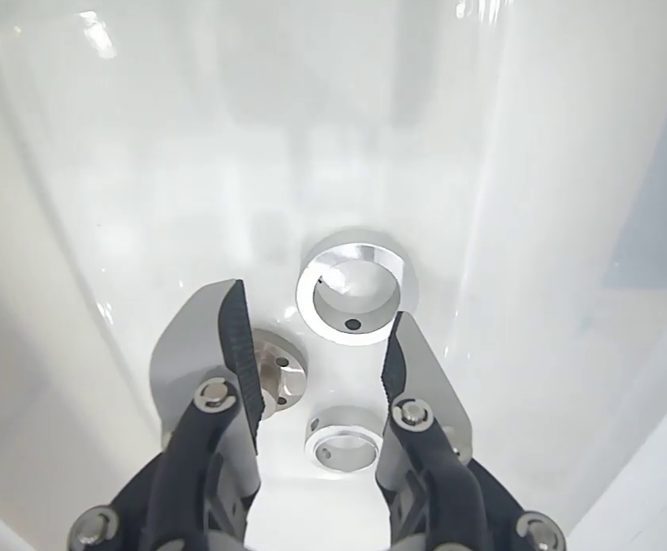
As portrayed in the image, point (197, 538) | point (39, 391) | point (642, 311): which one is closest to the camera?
point (197, 538)

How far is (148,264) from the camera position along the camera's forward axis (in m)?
0.166

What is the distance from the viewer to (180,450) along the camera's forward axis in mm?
73

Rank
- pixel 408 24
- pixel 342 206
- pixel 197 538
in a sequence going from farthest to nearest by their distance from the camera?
pixel 342 206 > pixel 408 24 > pixel 197 538

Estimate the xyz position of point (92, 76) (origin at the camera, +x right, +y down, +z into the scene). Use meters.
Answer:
(-0.083, -0.069, 0.130)

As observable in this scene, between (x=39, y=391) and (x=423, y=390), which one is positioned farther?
(x=39, y=391)

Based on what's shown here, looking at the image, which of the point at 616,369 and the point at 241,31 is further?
the point at 616,369

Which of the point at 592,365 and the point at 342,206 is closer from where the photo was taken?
the point at 342,206

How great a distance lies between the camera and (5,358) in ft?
0.588

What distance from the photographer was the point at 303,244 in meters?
0.160

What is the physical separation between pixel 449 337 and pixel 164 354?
0.133 meters

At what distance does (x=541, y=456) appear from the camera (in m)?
0.234

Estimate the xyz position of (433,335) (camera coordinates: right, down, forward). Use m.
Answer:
(0.048, 0.029, 0.183)

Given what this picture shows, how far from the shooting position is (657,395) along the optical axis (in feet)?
0.668

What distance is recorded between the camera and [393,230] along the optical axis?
6.15 inches

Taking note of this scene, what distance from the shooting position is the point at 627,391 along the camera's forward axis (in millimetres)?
202

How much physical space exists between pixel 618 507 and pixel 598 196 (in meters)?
2.233

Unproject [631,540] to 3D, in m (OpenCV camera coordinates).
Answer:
(1.606, 1.401, 1.819)

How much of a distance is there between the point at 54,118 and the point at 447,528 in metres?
0.176

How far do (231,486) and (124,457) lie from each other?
0.225 meters

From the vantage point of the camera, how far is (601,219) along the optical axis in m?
0.152

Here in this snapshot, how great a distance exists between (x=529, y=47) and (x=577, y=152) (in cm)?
4.1

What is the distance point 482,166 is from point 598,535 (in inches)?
99.22
